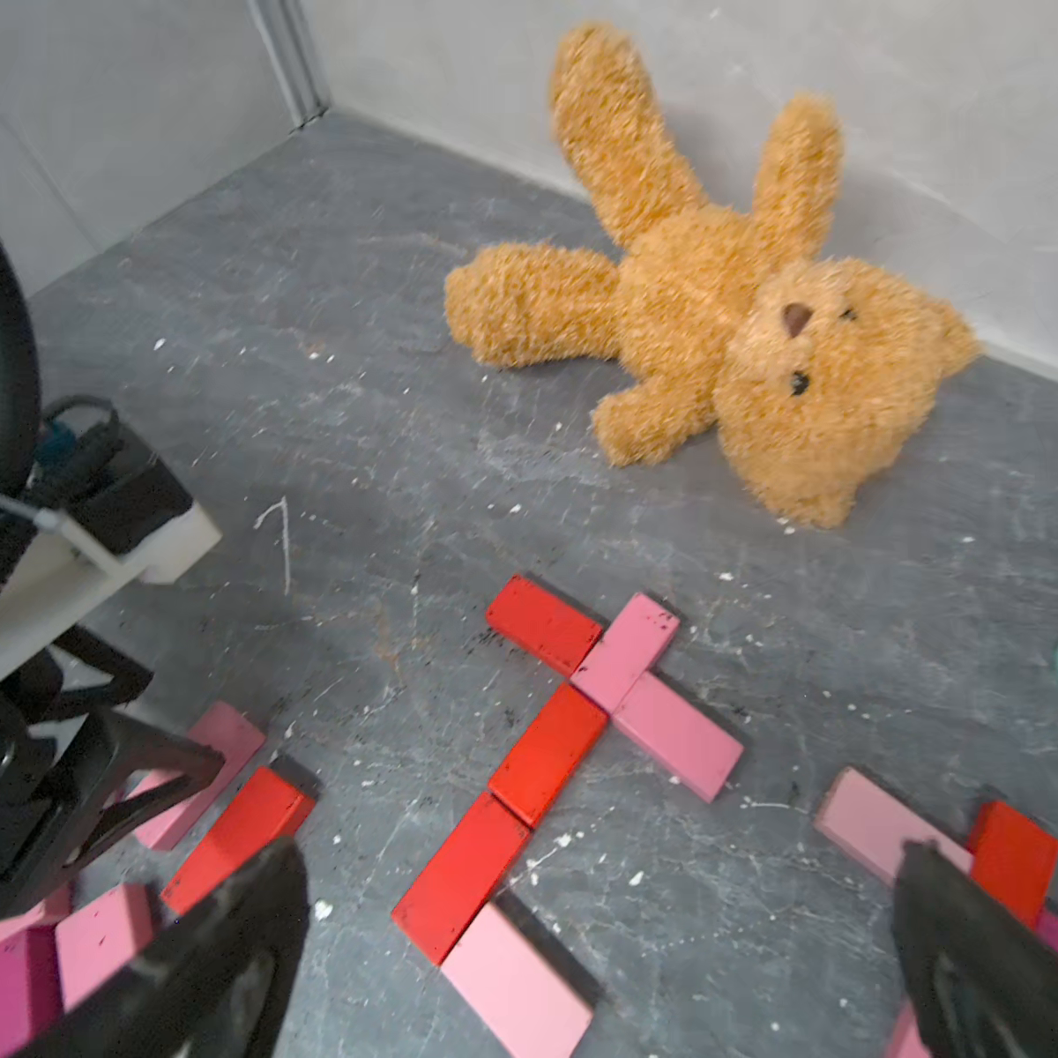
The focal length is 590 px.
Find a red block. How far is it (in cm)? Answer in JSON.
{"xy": [448, 894], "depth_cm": 26.0}
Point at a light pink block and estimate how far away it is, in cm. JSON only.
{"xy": [689, 743], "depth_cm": 29.0}
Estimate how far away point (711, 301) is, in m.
0.359
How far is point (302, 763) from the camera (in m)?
0.303
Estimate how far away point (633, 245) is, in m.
0.388
